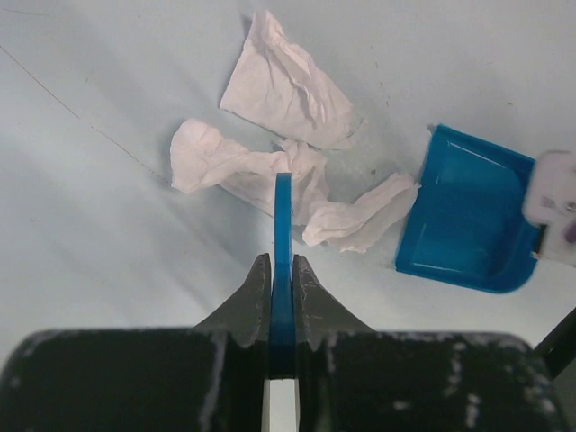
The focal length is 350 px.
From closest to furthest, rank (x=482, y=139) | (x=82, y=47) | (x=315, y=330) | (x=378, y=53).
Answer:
(x=315, y=330) < (x=82, y=47) < (x=378, y=53) < (x=482, y=139)

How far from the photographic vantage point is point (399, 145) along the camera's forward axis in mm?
293

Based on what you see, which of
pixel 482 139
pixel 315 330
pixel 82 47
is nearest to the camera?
pixel 315 330

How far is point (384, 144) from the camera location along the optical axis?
0.953 ft

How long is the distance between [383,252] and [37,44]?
0.295 metres

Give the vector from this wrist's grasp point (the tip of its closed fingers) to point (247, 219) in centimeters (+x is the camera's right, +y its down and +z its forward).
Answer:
(-3.2, -1.7, 12.4)

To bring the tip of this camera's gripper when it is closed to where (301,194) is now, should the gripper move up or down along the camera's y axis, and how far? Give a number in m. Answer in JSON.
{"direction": "up", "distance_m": 0.037}

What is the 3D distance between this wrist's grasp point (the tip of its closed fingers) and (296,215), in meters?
0.133

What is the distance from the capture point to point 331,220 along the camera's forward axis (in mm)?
274

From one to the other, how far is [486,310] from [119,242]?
0.326m

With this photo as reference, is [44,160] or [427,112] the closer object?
[44,160]

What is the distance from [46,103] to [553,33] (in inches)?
16.46

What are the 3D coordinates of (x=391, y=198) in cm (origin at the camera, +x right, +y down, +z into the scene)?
(8.4, -1.7, 29.7)

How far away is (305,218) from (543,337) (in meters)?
0.279

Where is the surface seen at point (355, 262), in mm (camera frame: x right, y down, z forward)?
(55, 37, 296)

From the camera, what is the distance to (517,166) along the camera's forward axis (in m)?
0.317

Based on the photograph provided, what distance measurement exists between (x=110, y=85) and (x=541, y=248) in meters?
0.288

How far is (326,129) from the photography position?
0.279 meters

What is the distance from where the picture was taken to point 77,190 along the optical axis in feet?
0.807

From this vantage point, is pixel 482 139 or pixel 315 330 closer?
pixel 315 330

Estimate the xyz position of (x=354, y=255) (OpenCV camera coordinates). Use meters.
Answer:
(0.053, 0.030, 0.296)

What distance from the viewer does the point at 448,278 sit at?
1.035ft

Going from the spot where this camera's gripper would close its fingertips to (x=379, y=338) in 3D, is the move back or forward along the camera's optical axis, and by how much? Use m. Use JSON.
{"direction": "back", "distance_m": 0.115}

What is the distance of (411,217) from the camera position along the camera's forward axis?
302 mm

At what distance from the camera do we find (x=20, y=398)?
0.104ft

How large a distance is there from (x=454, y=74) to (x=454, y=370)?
32.3 centimetres

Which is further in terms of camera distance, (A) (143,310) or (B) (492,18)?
(B) (492,18)
